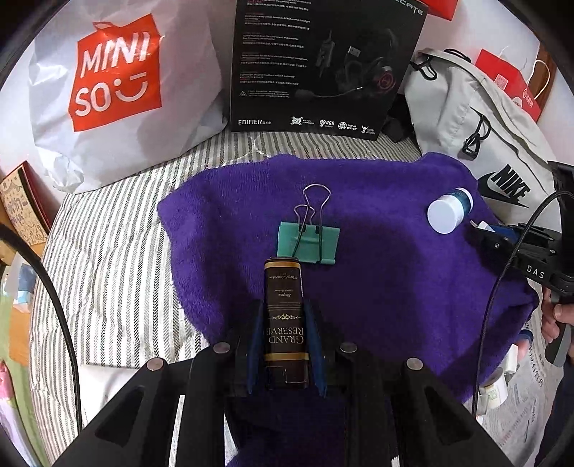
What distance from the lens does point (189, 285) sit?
0.106m

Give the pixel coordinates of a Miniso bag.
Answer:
(115, 83)

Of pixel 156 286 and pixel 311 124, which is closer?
pixel 156 286

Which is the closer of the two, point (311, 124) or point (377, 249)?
point (377, 249)

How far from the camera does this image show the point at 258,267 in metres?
0.148

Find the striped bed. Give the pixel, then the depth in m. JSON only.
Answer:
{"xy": [108, 252], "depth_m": 0.145}

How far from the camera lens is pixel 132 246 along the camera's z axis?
0.493ft

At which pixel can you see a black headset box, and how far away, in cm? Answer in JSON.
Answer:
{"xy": [323, 65], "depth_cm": 17.6}

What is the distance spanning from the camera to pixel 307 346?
10.6cm

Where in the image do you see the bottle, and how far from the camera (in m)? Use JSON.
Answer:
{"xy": [448, 212], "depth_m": 0.169}

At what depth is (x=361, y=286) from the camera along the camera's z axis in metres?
0.150

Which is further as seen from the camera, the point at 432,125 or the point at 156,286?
the point at 432,125

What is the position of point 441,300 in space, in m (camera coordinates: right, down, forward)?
(0.136, 0.044, 0.151)

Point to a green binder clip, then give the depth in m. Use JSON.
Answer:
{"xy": [309, 243], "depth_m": 0.148}

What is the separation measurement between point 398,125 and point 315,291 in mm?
325

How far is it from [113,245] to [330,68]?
11.07 inches

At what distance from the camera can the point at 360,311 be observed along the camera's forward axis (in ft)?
0.461

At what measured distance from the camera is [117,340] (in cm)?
11.2

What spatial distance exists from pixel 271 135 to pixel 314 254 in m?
0.176

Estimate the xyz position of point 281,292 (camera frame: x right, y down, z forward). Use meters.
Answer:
(-0.001, 0.024, 0.122)

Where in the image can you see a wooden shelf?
(4, 216)

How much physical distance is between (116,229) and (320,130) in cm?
26.3

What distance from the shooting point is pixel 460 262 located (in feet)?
0.574
